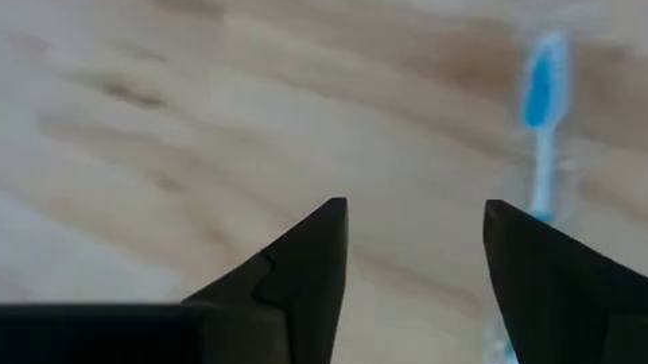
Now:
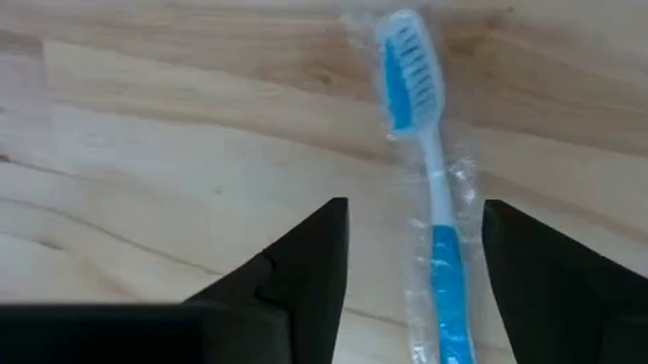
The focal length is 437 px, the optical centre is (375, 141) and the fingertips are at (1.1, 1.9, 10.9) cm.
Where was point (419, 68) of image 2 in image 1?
[556, 79]
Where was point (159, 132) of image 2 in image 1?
[304, 102]
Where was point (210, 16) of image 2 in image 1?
[378, 14]
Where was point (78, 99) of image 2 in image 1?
[241, 63]
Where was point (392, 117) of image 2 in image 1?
[528, 114]
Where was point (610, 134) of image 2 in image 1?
out of view
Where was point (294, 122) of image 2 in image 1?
[430, 110]
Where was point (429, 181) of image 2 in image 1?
[536, 174]
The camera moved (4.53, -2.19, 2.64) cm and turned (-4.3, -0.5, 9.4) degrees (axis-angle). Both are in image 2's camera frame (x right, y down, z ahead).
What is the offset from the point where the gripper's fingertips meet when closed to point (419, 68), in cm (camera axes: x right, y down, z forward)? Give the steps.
Same point in image 1: (556, 79)
Lens distortion: small
With the camera's turn undone = (556, 79) rotated by (4.3, 0.5, -9.4) degrees = (548, 15)
Disparity in x = 548 - 419 = 129 px
Pixels from centre = 548 - 375 = 173 px
Depth = (focal length * move right - pixels from centre * move ahead) / disparity = (437 * 4.53 - 173 * 2.64) / 129 = (1979.61 - 456.72) / 129 = 1522.89 / 129 = 11.8 cm
Right of the camera = (x - centre x) * depth / focal length = (419 - 375) * 11.8 / 437 = 1.2 cm
Down from the camera = (y - centre y) * depth / focal length = (68 - 141) * 11.8 / 437 = -2.0 cm
Offset = (right, down, depth) - fingertips = (1.2, -2.0, 11.8) - (1.1, 1.9, 10.9) = (0.1, -3.9, 0.9) cm
If I closed now, would that point be between the fingertips? no
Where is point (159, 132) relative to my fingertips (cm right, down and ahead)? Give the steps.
Same point in image 1: (304, 102)
Lens distortion: small
With the camera's turn undone = (304, 102) rotated by (4.3, 0.5, -9.4) degrees = (299, 81)
Disparity in x = 299 - 159 = 140 px
Pixels from centre = 299 - 375 = -76 px
Depth = (focal length * move right - pixels from centre * move ahead) / disparity = (437 * 4.53 - (-76) * 2.64) / 140 = (1979.61 - (-200.64)) / 140 = 2180.25 / 140 = 15.6 cm
Right of the camera = (x - centre x) * depth / focal length = (159 - 375) * 15.6 / 437 = -7.7 cm
Down from the camera = (y - centre y) * depth / focal length = (132 - 141) * 15.6 / 437 = -0.3 cm
Offset = (right, down, depth) - fingertips = (-7.7, -0.3, 15.6) - (1.1, 1.9, 10.9) = (-8.8, -2.2, 4.7) cm
If I closed now, would that point be between the fingertips? no
